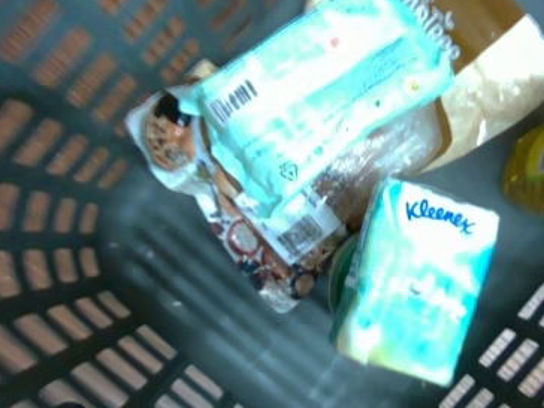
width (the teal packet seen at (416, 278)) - 51 mm
